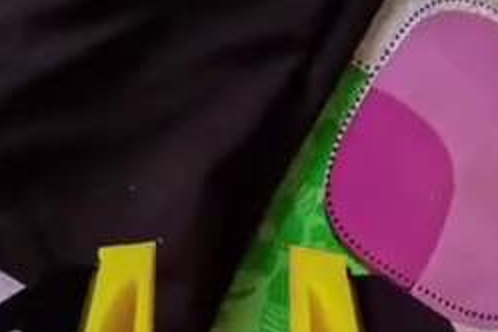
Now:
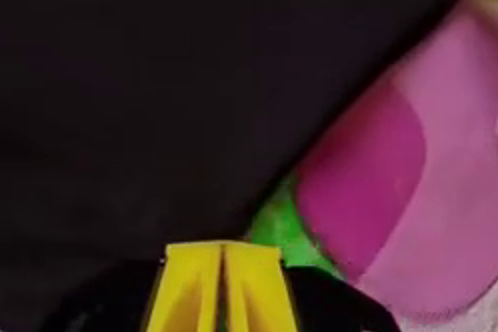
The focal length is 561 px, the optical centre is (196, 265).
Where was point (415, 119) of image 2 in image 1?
[428, 128]
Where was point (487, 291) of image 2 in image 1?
out of view
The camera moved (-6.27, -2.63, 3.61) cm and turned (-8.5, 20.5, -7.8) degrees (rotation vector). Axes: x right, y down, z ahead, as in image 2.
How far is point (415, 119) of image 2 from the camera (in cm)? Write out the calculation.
Same point in image 1: (428, 128)
Lens distortion: too large to triangulate
Depth: about 22.5 cm
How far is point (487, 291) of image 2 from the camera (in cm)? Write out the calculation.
Same point in image 1: out of view, so can't triangulate
Depth: about 25.9 cm
